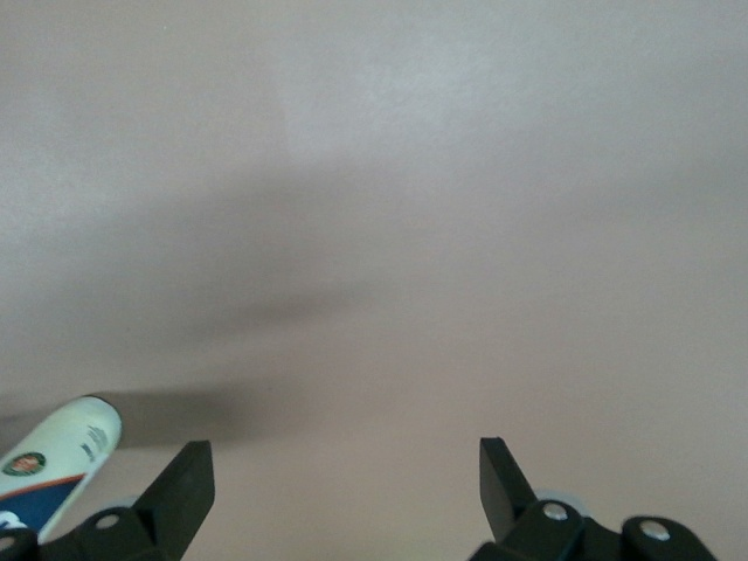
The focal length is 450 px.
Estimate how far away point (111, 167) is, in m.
0.429
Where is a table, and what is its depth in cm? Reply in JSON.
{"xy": [469, 235], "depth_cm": 47.0}
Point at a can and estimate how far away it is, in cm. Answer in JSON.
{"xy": [52, 462], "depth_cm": 40.5}
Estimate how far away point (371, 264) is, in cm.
47.4
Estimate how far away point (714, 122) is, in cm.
44.9
